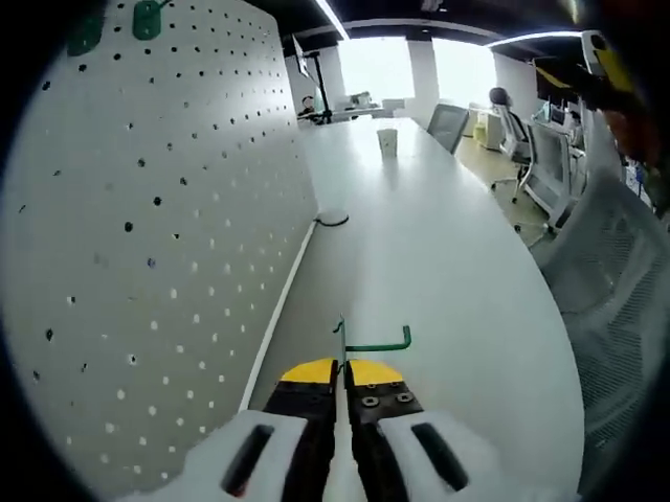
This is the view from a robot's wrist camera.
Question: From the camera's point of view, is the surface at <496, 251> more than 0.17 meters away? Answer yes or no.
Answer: Yes

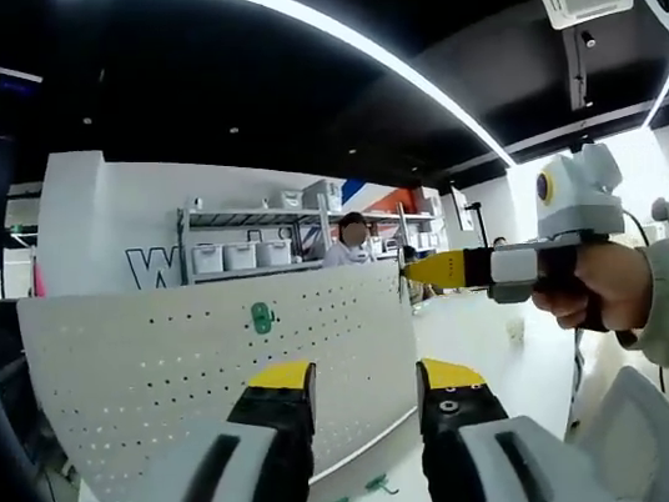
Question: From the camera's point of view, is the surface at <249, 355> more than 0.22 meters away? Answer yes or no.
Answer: Yes

